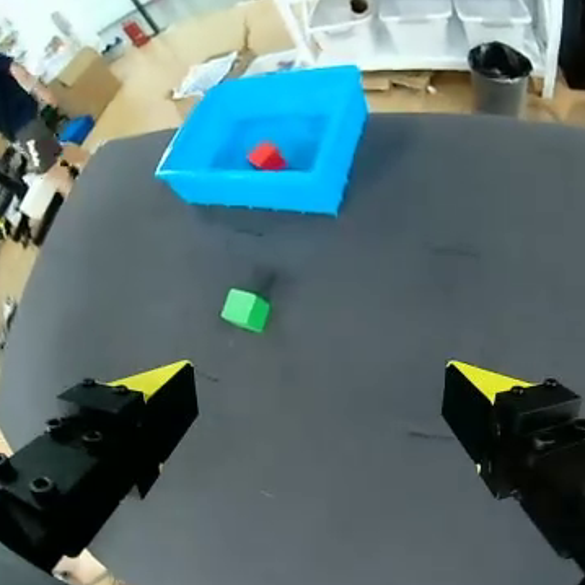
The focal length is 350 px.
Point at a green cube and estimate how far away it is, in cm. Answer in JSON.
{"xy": [246, 310], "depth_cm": 29.9}
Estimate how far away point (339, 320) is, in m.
0.300
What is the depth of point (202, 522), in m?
0.238
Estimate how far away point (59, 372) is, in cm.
37.3
